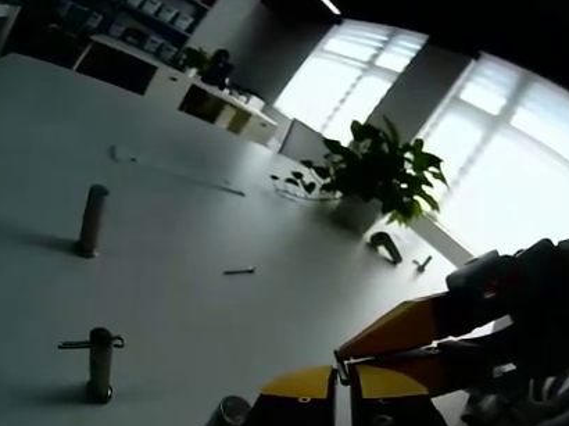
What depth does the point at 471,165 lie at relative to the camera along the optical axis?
2.206 m

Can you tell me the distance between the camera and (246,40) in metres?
4.927

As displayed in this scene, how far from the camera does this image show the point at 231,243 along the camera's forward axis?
41.6 cm

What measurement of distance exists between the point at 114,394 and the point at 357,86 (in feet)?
12.418

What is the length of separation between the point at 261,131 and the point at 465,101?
2.210 m

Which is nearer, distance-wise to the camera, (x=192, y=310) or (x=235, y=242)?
(x=192, y=310)

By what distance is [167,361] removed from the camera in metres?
0.195

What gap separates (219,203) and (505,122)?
2.702 meters

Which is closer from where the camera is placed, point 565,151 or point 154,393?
point 154,393

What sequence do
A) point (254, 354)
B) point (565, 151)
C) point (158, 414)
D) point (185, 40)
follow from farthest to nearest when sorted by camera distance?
point (185, 40) → point (565, 151) → point (254, 354) → point (158, 414)

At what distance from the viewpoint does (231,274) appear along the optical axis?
35.1cm

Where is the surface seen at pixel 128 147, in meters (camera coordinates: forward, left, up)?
(0.487, 0.296, 0.124)

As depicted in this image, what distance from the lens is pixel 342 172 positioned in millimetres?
853

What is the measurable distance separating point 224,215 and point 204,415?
0.342 m

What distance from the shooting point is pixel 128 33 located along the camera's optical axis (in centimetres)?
363.7

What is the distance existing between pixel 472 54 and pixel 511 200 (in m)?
1.618

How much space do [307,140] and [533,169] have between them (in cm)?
191.6

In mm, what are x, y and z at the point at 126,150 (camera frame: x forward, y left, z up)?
(475, 291, 117)

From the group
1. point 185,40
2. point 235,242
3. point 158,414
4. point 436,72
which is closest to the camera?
point 158,414

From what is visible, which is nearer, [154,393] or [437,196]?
[154,393]

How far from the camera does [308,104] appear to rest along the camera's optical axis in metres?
3.874

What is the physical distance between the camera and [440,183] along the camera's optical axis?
2.382 meters

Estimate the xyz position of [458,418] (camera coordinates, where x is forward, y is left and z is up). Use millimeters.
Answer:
(283, -232, -289)
